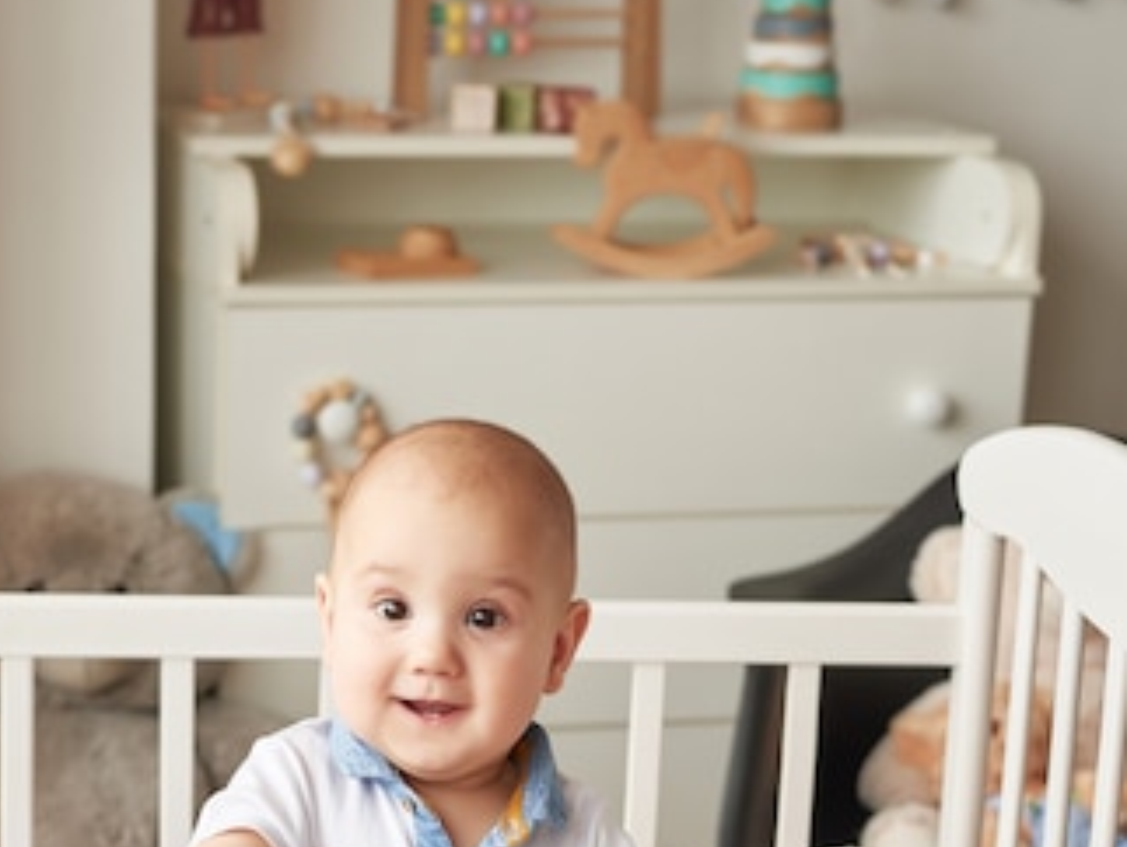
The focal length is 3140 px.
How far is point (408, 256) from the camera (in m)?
3.088
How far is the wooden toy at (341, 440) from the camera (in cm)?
300.2
